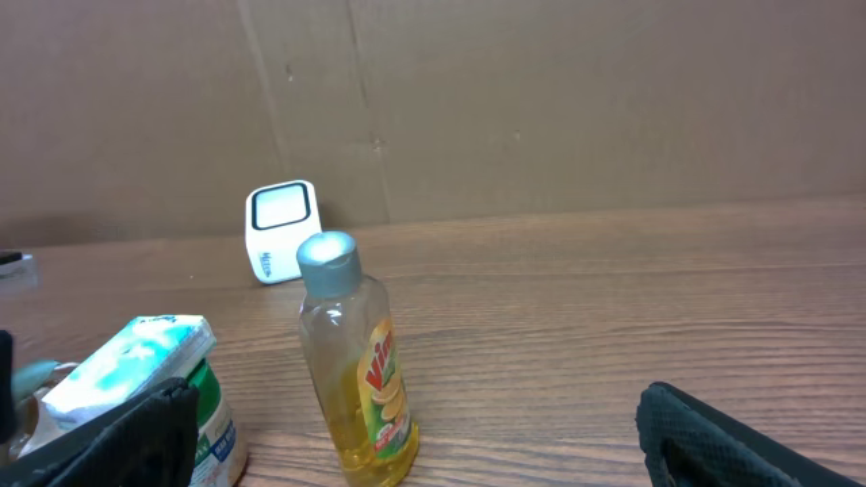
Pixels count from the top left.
Where does the teal-and-white Kleenex tissue pack near 160,345 sit laterally compared with the fingertips?
Left: 15.7cm.

Is the green lid near 203,372 sitting left or right of the fingertips?
Left.

